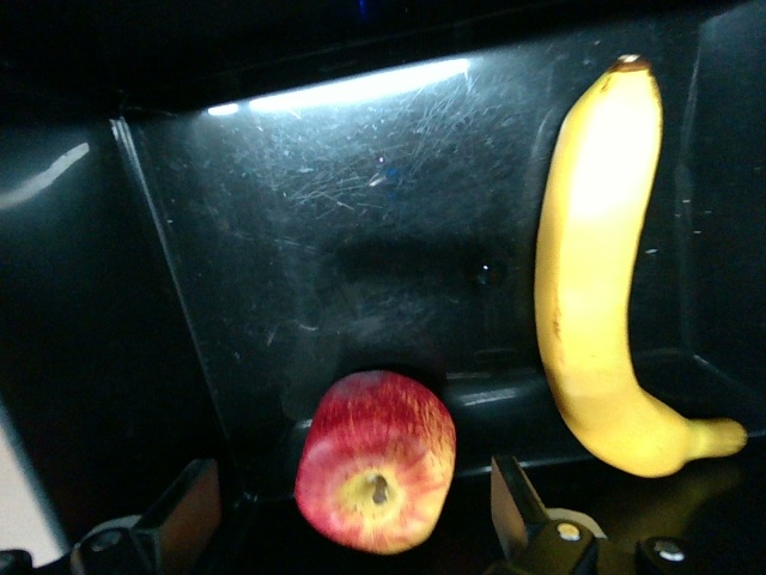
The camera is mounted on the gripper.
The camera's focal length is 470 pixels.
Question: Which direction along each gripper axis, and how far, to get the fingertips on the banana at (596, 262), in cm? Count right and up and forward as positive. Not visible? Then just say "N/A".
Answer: [+9.2, +7.2, +2.3]

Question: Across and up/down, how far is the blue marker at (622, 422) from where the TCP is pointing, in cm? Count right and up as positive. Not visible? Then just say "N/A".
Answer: N/A

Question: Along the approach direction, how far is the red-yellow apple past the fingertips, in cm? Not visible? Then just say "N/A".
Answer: 1.8

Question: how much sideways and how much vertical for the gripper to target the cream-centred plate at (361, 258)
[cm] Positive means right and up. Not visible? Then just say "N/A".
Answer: N/A

